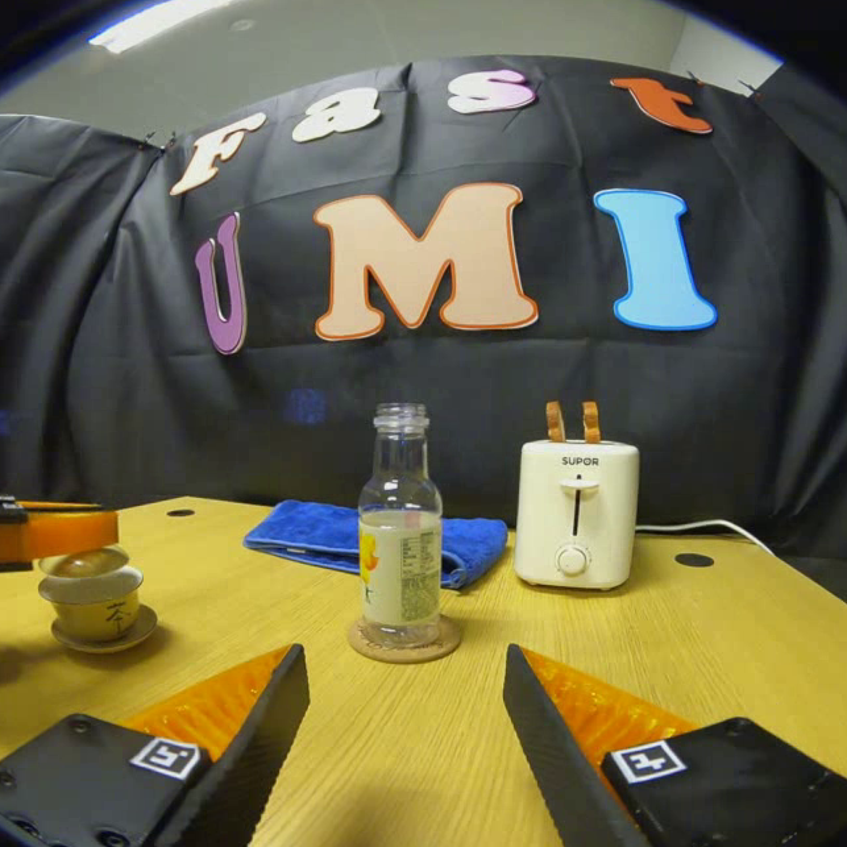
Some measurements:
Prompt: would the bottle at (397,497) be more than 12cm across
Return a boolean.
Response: false

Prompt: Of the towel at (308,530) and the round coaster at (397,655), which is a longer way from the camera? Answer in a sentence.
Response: In this photo, of the towel at (308,530) and the round coaster at (397,655), the more distant one is the towel.

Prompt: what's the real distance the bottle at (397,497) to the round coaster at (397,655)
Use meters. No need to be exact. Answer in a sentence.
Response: From the bottle at (397,497) to the round coaster at (397,655) it is 0.13m.

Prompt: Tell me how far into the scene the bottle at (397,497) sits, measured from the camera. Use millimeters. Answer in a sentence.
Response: Relative to the camera, the bottle at (397,497) sits at a depth of 278mm.

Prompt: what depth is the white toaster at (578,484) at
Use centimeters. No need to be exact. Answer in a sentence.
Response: The white toaster at (578,484) appears at a camera distance of 37cm.

